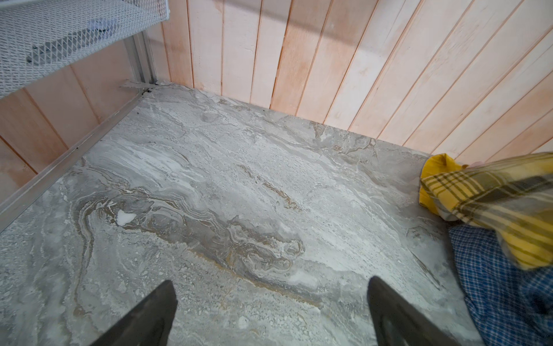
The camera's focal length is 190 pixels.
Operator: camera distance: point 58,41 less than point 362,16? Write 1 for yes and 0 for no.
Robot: 1
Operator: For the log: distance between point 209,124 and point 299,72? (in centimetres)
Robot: 21.1
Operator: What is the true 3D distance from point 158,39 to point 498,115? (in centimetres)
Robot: 72.8
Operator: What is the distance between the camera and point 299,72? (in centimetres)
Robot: 40.6
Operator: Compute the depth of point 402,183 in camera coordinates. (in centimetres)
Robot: 37.4
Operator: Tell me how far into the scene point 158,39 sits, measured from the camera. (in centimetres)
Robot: 39.7
